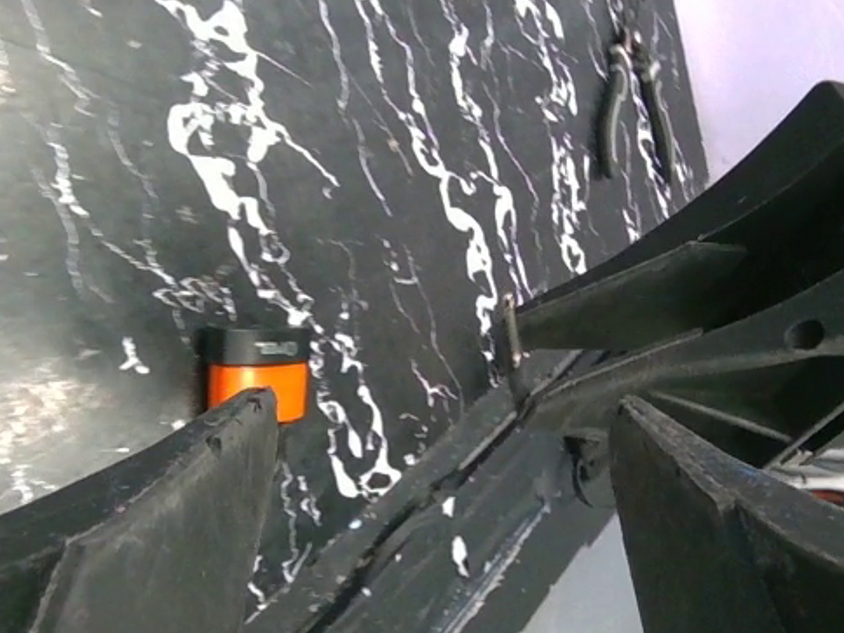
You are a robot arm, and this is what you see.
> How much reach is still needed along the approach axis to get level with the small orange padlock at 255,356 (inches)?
About 4.2 inches along the axis.
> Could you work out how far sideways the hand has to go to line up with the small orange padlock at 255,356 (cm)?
Approximately 7.9 centimeters to the left.
